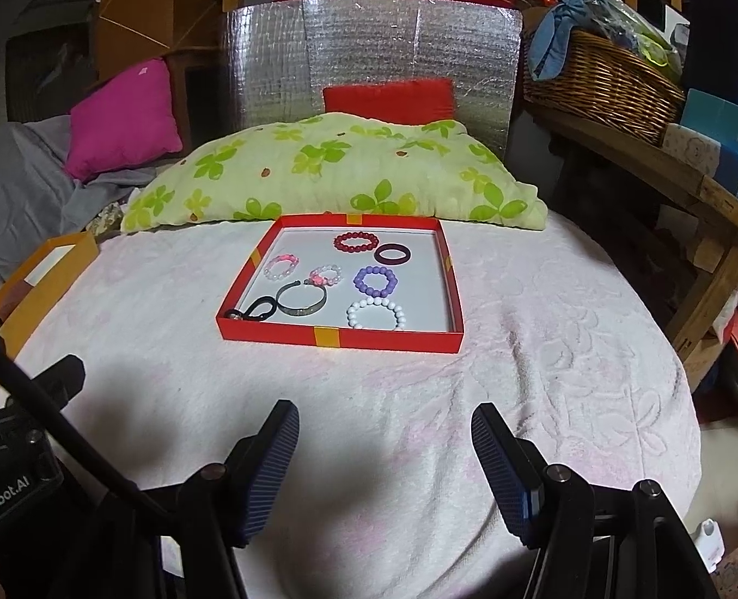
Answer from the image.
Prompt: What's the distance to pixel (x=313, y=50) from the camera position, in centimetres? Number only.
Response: 88.5

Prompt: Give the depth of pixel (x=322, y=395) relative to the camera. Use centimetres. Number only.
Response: 30.4

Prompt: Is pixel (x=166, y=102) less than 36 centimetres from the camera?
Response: No

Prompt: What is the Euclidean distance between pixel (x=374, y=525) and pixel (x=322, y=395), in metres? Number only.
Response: 0.131

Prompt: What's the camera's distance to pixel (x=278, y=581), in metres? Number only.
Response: 0.183

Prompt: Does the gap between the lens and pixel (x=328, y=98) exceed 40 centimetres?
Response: Yes

